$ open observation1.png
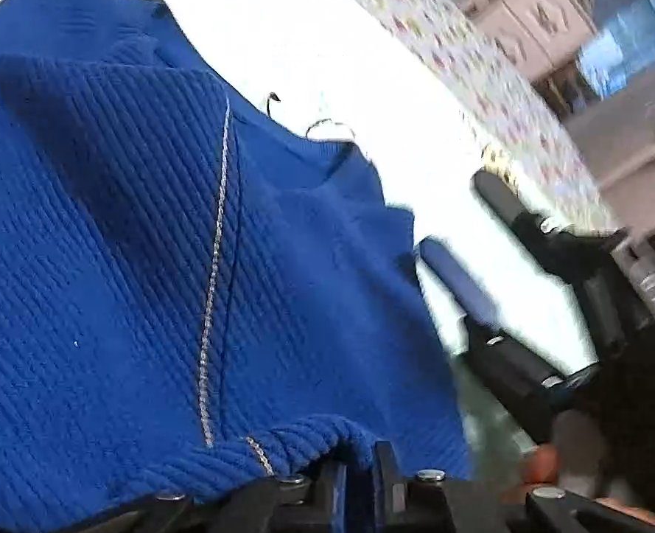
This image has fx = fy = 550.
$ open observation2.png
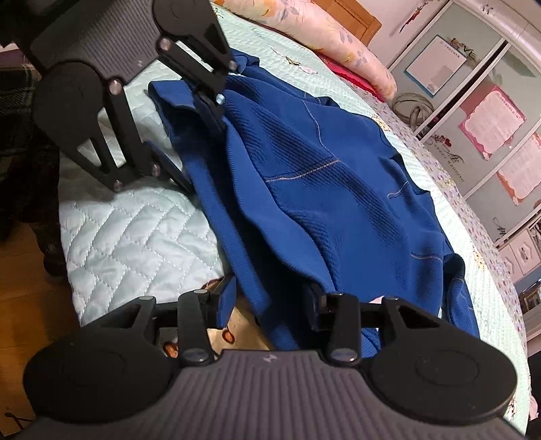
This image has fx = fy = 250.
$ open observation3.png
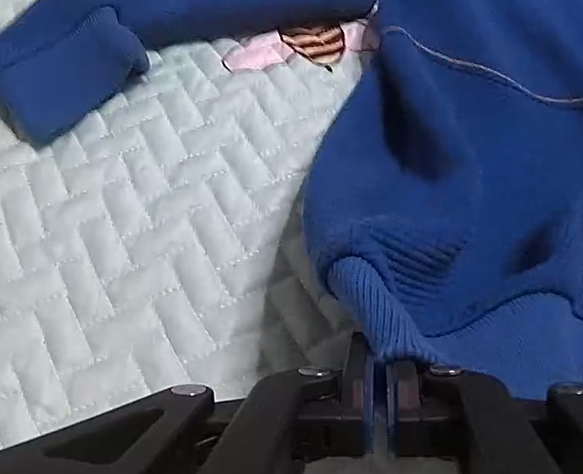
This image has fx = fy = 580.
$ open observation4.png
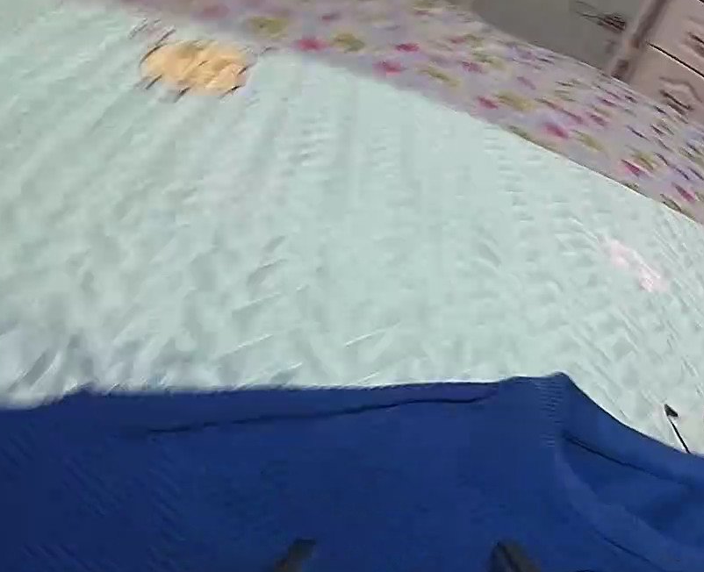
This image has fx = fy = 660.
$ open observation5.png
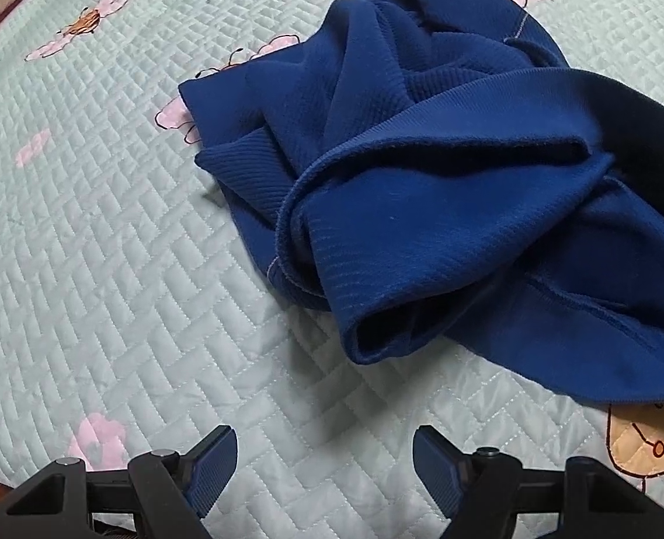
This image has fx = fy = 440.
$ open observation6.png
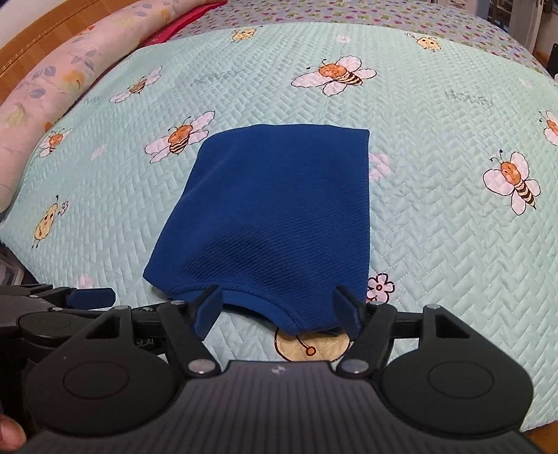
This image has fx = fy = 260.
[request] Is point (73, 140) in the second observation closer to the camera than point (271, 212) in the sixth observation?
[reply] Yes.
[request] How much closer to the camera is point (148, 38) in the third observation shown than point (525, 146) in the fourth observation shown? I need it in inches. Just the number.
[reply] 9.2
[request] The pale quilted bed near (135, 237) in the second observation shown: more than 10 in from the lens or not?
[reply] No.
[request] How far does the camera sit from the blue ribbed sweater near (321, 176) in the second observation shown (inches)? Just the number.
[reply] 9.3
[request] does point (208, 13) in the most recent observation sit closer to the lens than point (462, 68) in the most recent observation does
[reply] No.
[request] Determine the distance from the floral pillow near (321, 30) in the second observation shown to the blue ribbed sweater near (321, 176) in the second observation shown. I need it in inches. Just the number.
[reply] 41.7
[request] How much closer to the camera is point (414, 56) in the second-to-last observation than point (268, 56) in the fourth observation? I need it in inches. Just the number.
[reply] 10.7
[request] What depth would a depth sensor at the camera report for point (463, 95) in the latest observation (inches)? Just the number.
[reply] 15.3
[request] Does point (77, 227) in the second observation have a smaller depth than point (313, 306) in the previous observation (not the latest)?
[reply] Yes.
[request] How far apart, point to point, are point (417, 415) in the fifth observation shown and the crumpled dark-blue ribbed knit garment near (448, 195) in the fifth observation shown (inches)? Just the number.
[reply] 4.4
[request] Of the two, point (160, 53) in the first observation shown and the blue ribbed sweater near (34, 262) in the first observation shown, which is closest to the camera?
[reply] blue ribbed sweater near (34, 262) in the first observation shown
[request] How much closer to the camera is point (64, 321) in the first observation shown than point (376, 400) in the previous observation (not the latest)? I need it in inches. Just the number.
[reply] 3.5
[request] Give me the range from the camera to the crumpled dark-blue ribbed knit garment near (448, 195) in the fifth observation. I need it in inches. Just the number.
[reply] 6.1
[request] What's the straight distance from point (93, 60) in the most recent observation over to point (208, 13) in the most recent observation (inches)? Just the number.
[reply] 30.3
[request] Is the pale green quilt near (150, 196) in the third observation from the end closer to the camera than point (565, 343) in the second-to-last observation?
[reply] No.
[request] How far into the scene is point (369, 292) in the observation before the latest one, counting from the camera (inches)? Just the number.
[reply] 4.5
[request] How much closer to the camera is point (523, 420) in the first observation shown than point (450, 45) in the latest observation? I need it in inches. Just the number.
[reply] 10.3
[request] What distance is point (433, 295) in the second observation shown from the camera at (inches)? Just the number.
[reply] 8.7
